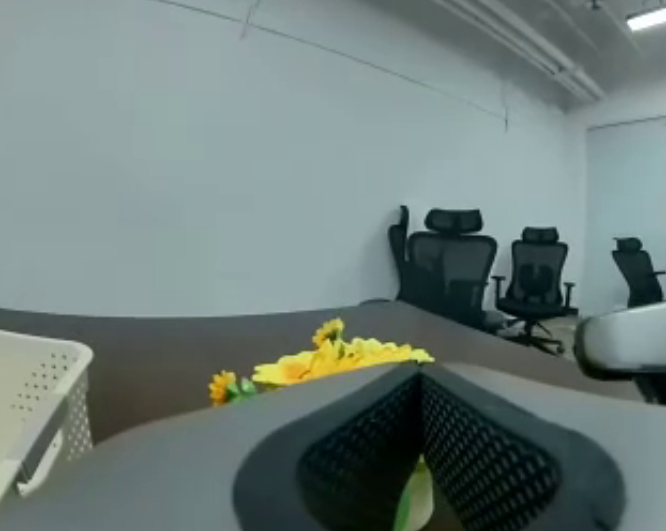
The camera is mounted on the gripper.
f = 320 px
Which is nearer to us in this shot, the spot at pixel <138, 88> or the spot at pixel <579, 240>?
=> spot at pixel <138, 88>
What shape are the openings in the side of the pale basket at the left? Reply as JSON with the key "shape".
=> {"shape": "small round holes"}
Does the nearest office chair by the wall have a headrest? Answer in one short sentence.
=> Yes, it has a black headrest on top.
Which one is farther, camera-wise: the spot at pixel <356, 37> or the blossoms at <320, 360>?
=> spot at pixel <356, 37>
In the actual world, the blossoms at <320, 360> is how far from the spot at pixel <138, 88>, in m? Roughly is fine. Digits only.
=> 1.8
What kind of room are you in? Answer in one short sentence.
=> It looks like an office-type room with plain pale walls.
